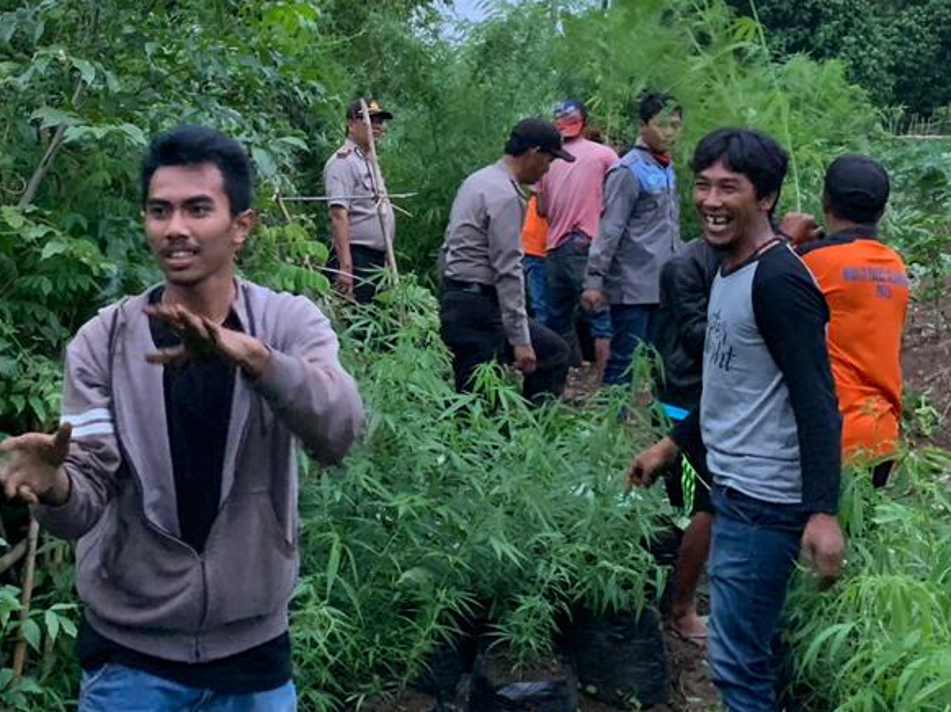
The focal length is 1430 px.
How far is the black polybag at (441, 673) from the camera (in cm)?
439.8
